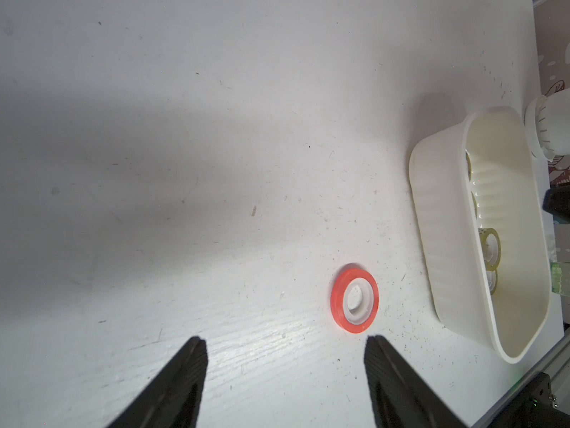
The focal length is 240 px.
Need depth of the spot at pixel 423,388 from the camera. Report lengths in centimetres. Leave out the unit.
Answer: 6.8
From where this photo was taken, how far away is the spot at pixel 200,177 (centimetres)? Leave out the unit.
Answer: 16.9
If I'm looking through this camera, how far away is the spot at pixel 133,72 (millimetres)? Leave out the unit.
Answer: 153
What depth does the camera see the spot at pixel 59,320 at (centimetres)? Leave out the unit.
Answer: 13.2
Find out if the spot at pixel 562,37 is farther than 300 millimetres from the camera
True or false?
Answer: true
